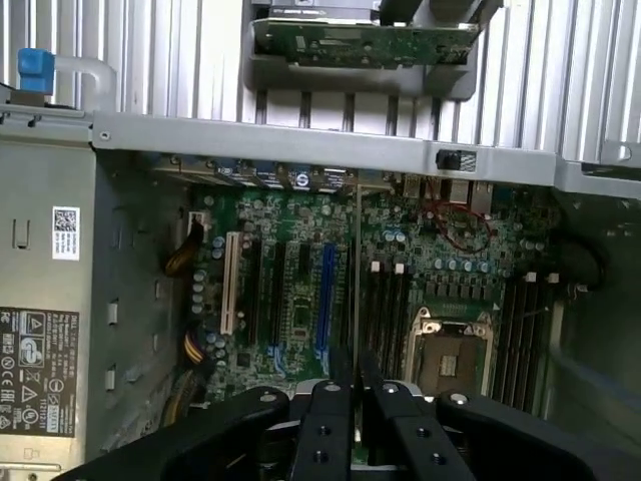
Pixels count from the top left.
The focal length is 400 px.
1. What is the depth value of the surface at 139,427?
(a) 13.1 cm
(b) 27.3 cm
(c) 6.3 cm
b
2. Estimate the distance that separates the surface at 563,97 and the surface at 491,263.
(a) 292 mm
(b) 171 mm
b
